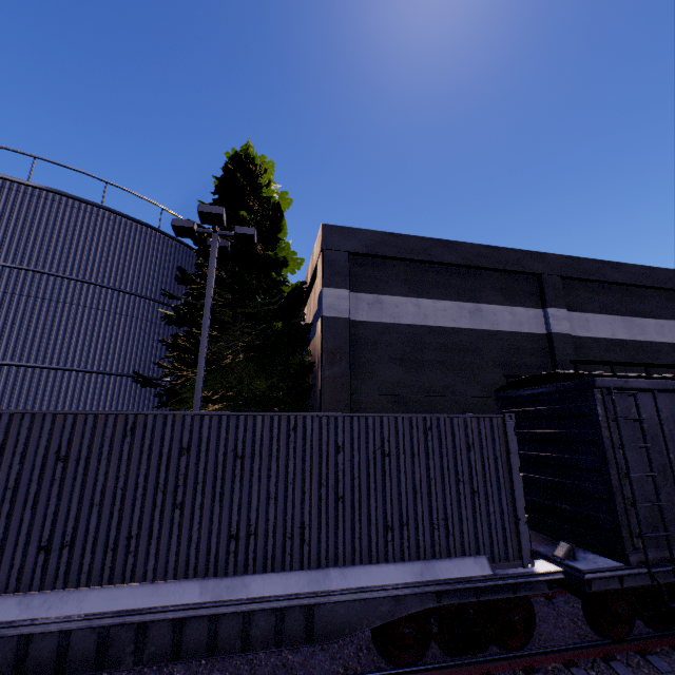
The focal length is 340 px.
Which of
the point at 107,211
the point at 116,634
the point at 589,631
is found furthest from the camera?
the point at 107,211

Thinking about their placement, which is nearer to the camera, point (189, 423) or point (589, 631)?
point (189, 423)

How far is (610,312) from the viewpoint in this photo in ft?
46.9

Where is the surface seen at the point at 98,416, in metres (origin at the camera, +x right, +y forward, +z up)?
(-3.71, 5.24, -1.22)

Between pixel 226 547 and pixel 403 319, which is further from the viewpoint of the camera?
pixel 403 319

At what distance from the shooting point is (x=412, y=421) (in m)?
6.24

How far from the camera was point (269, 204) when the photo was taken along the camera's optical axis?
1516cm

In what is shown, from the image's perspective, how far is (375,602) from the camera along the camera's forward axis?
528cm

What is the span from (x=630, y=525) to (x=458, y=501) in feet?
10.6

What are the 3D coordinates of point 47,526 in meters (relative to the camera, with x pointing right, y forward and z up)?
(-4.06, 4.74, -2.66)

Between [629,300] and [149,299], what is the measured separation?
2025 centimetres

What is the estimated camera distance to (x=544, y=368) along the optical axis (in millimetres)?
12844

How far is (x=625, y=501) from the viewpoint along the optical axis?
6.27 meters

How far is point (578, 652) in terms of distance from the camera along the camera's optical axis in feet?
19.2

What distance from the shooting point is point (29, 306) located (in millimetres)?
10750

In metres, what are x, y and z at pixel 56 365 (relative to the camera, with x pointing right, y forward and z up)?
(-9.07, 10.89, -0.90)

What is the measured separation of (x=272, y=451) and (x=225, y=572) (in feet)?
5.93

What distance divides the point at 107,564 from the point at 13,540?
128 cm

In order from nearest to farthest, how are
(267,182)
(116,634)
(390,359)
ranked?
(116,634)
(390,359)
(267,182)

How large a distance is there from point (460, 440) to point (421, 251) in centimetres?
819

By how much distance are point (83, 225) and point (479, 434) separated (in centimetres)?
1444

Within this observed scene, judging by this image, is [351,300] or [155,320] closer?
[351,300]

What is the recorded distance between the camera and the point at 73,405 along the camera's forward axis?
10977mm
